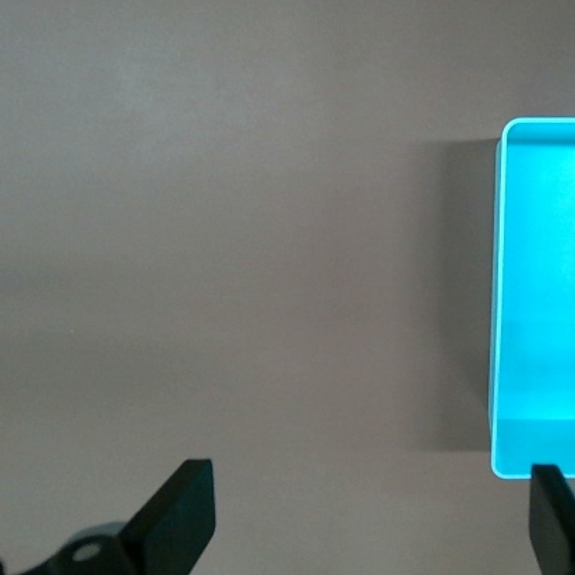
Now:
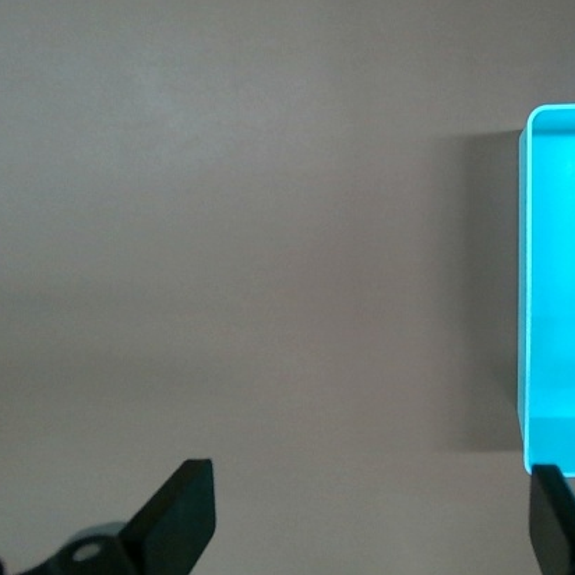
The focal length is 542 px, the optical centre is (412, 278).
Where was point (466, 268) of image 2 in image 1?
[442, 272]
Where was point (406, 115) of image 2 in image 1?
[387, 119]
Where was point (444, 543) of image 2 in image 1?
[414, 539]
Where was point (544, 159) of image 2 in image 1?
[519, 168]
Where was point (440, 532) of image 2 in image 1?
[410, 528]
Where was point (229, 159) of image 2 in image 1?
[209, 158]
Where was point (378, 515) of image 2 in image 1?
[350, 511]
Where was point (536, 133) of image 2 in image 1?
[511, 143]
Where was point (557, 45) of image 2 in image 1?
[536, 56]
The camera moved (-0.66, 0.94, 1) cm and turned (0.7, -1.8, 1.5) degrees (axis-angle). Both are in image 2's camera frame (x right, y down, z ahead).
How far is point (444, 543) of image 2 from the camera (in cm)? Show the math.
Match in image 1: (414, 539)
Lens distortion: small
Corrected for the turn = (414, 539) rotated by (-0.7, 1.8, -1.5) degrees = (438, 547)
Shift in x = 438 - 444 = -6 px, too small to triangulate
Depth by eye ≈ 60.9 cm
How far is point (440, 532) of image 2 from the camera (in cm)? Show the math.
Match in image 1: (410, 528)
Lens distortion: small
Corrected for the turn = (410, 528) rotated by (-0.7, 1.8, -1.5) degrees = (434, 536)
Shift in x = 434 - 440 = -6 px, too small to triangulate
Depth by eye ≈ 60.7 cm
